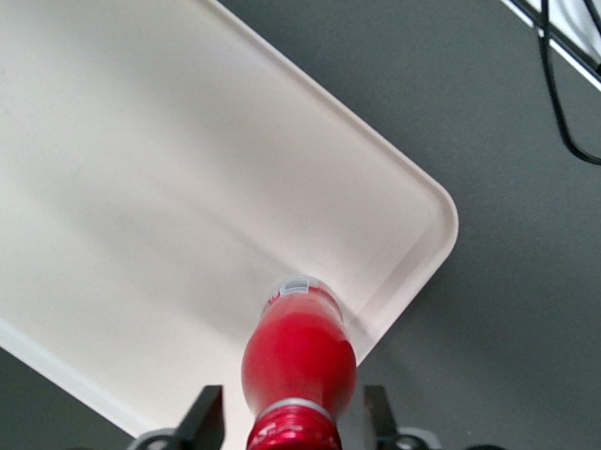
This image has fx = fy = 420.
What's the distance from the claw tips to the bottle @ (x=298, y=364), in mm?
I estimate 15 millimetres.
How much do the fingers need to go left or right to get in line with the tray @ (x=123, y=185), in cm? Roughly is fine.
I'd say 11 centimetres left.
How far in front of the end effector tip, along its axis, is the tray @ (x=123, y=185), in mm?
128 millimetres in the pointing direction.
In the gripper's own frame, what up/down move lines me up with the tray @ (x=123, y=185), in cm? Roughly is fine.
Move the gripper 9 centimetres up.
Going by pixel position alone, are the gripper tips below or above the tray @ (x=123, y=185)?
The gripper tips appear below the tray @ (x=123, y=185) in the image.
